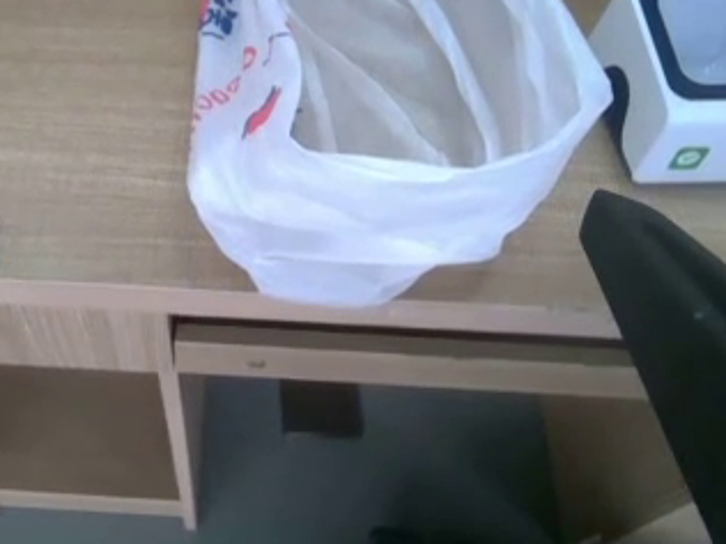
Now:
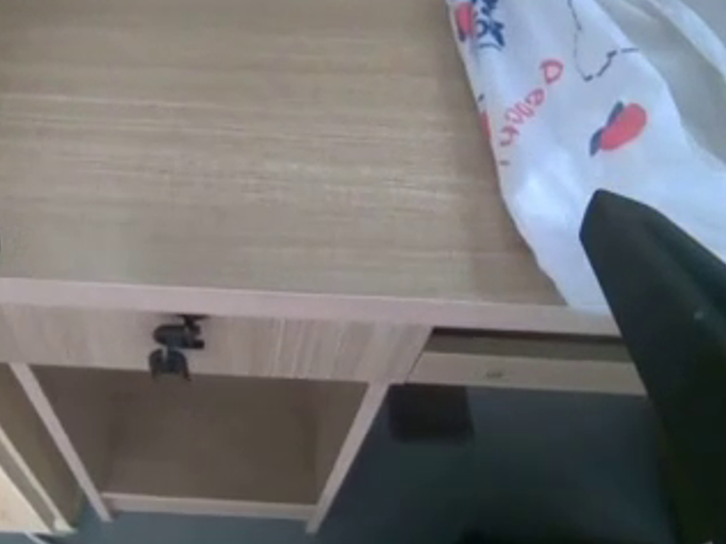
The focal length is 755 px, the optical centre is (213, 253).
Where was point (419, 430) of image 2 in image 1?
[307, 427]
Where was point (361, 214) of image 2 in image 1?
[77, 201]
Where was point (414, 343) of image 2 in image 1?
[158, 332]
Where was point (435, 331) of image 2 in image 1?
[173, 320]
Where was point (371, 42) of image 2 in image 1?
[130, 33]
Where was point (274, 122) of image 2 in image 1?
[13, 112]
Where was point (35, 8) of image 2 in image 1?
out of view
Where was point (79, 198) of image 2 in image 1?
out of view
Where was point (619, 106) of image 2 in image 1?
[273, 90]
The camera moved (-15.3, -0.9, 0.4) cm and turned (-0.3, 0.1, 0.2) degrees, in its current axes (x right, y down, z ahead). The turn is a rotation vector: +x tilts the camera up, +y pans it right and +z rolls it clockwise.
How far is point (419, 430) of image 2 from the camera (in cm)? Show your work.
Same point in image 1: (307, 427)
Lens distortion: small
With the camera's turn undone = (307, 427) rotated by (0.3, -0.1, -0.2) degrees = (306, 422)
Shift in x = 306 - 419 = -113 px
Pixels from centre = 306 - 213 = 93 px
Depth = (focal length · move right - pixels from centre · move ahead) / shift = (755 · (-15.3) - 93 · 0.4) / (-113) = (-11551.5 - 37.2) / (-113) = -11588.7 / (-113) = 102.6 cm
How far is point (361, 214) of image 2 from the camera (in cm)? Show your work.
Same point in image 1: (77, 201)
Lens distortion: small
With the camera's turn undone = (77, 201) rotated by (0.3, -0.1, -0.2) degrees = (75, 197)
Shift in x = 75 - 361 = -286 px
Pixels from centre = 75 - 213 = -138 px
Depth = (focal length · move right - pixels from centre · move ahead) / shift = (755 · (-15.3) - (-138) · 0.4) / (-286) = (-11551.5 - (-55.2)) / (-286) = -11496.3 / (-286) = 40.2 cm
